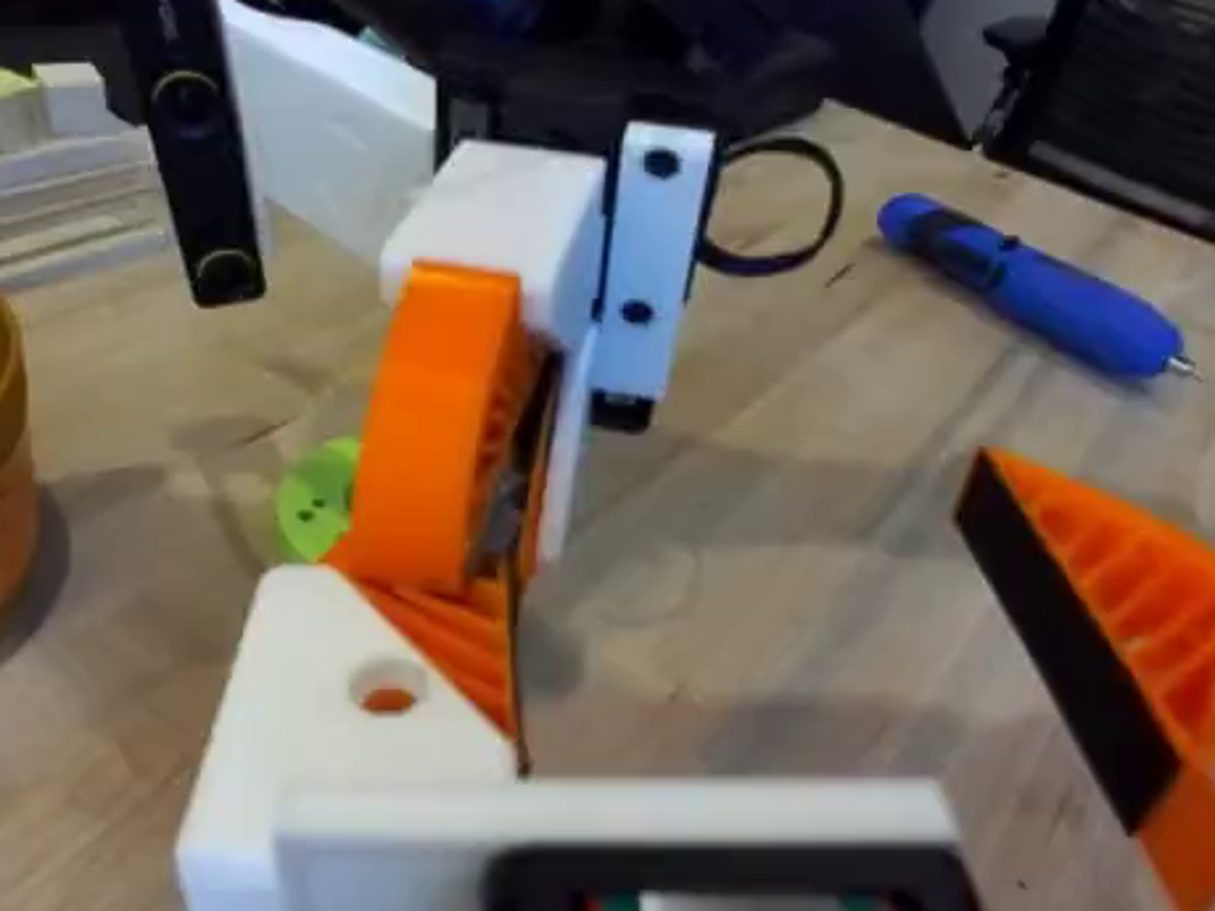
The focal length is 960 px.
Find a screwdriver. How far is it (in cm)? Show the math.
Location: (1034, 286)
Opposite edges: (1016, 322), (1049, 256)
Size in the image = √((1049 - 1016)² + (322 - 256)²) = 74 px
Physical size ≈ 4.4 cm
Distance from the camera = focal length × physical size / size in the image = 960 × 4.4 / 74 = 57.1 cm
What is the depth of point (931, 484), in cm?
47.4
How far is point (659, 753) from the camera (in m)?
0.330
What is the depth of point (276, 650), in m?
0.117
